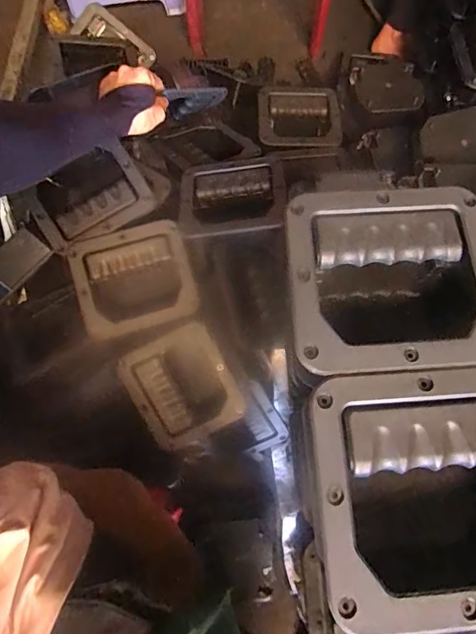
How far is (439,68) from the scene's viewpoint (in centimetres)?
78.7

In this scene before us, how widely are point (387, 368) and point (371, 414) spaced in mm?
31

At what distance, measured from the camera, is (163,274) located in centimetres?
71.8

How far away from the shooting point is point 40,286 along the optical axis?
834 mm

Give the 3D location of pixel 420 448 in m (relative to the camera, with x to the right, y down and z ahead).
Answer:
(0.111, 0.078, 0.284)

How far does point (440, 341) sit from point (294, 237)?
12.3 centimetres

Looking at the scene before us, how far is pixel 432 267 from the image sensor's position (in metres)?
0.356

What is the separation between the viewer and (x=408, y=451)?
28.4cm

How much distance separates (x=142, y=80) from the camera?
0.574 m

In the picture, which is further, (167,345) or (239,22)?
(239,22)

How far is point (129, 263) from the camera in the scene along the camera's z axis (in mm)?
627

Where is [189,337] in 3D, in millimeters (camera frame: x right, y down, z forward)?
(-63, 24, 631)

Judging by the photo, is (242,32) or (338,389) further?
(242,32)

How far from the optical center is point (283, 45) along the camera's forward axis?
3.807 ft

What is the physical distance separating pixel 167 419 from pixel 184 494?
203 millimetres

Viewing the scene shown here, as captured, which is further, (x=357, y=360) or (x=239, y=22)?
(x=239, y=22)

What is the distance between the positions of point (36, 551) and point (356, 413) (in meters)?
0.290

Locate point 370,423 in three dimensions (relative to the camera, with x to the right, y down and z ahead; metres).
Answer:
(0.082, 0.064, 0.288)

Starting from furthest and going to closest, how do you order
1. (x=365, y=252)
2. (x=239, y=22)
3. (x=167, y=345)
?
(x=239, y=22) → (x=167, y=345) → (x=365, y=252)

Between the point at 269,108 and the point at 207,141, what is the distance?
0.430 ft

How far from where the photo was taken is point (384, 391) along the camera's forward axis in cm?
29.4

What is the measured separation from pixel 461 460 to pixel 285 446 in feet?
1.803

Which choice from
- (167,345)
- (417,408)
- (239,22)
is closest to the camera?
(417,408)
